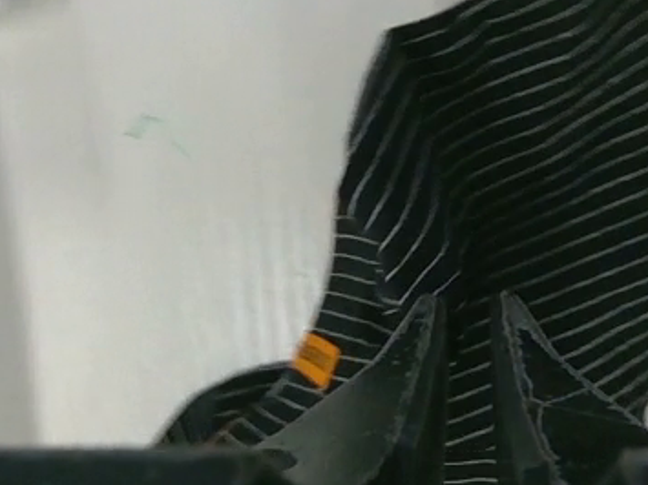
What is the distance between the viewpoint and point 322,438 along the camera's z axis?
0.272 ft

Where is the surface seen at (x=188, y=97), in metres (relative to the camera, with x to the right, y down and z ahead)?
(-0.037, -0.042, 0.236)

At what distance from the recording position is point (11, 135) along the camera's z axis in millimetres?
252

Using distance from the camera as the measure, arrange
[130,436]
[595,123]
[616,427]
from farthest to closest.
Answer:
1. [130,436]
2. [595,123]
3. [616,427]

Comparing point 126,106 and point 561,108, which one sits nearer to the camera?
point 561,108

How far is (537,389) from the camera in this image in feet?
0.31

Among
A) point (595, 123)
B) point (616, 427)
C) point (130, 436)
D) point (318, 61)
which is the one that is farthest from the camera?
point (130, 436)

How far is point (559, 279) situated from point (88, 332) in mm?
139

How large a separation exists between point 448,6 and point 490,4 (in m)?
0.02

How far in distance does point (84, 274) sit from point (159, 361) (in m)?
0.03

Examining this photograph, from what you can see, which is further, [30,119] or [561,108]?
[30,119]

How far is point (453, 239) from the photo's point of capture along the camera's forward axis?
199mm

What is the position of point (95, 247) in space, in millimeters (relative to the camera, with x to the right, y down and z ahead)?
(-65, 1, 247)

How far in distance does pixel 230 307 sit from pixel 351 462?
164 mm

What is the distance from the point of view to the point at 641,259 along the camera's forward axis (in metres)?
0.20

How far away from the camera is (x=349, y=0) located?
0.726ft

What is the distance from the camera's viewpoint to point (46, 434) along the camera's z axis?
0.837 feet

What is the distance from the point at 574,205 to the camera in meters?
0.20

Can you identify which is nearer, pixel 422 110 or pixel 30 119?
pixel 422 110

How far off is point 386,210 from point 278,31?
6.4 centimetres

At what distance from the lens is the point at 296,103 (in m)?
0.23

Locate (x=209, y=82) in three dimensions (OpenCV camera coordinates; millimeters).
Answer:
(-32, -46, 234)
